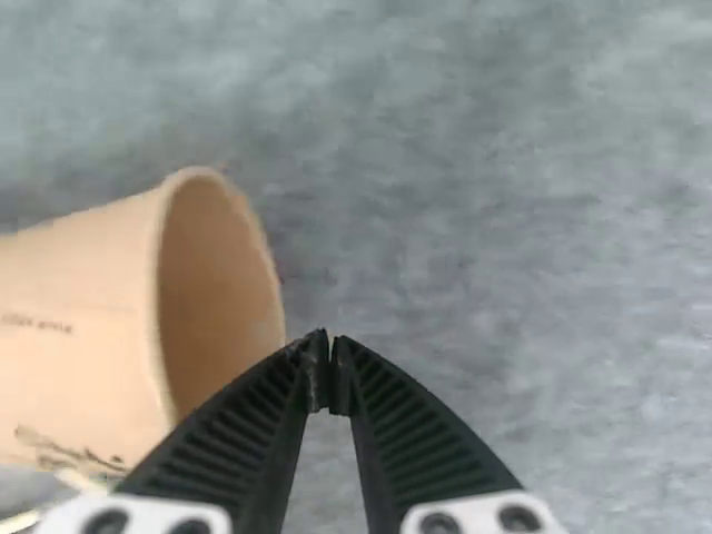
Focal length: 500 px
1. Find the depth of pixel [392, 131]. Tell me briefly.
It's about 15.4 centimeters away.
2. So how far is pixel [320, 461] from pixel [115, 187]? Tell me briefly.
Estimated: 11.1 centimeters.
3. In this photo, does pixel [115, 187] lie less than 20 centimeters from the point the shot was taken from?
yep
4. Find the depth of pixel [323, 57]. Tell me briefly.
15.0 centimeters from the camera.
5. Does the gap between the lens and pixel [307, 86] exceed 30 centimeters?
nope
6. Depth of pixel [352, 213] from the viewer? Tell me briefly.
I'd say 15.8 centimeters.
